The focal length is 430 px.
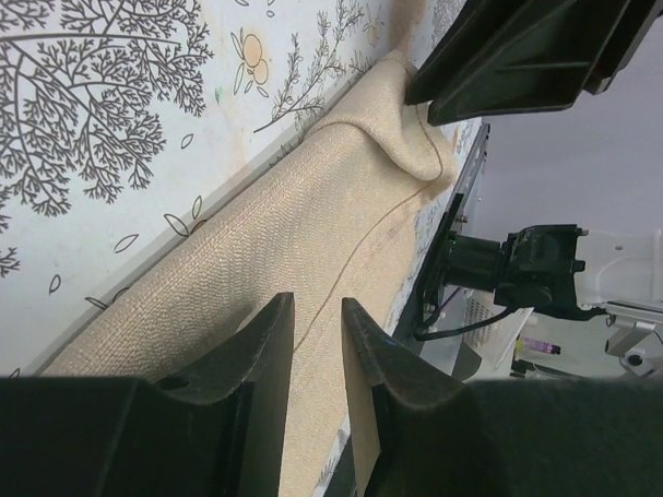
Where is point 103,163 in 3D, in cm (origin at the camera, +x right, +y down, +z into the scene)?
(-5.2, -1.9, 9.5)

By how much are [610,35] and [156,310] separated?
224 millimetres

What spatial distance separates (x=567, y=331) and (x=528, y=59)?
3207 millimetres

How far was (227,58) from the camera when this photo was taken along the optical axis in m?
0.127

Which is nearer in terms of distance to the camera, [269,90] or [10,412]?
[10,412]

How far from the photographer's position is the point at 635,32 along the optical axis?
20.1 cm

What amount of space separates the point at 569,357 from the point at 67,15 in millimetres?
3420

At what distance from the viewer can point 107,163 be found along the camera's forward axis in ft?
0.316

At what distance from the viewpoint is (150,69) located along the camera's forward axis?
0.336 feet

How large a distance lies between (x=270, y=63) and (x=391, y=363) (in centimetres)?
11.0

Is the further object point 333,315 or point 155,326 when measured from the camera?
point 333,315

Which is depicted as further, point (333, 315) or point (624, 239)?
point (624, 239)

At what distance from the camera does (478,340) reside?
1.122 m

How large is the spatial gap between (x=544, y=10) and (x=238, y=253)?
0.545 ft

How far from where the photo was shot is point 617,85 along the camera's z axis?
1.922 ft

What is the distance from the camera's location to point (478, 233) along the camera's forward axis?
0.837 m

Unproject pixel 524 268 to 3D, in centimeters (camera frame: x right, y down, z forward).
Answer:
(20.2, 2.1, 45.0)

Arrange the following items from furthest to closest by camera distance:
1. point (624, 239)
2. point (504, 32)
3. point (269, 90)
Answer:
1. point (624, 239)
2. point (504, 32)
3. point (269, 90)

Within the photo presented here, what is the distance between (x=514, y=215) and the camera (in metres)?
0.781

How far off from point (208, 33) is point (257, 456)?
0.354ft

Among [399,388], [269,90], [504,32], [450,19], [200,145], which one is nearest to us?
[399,388]

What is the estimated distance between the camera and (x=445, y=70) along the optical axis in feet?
0.698

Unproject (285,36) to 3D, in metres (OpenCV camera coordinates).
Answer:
(-0.016, -0.075, 0.152)
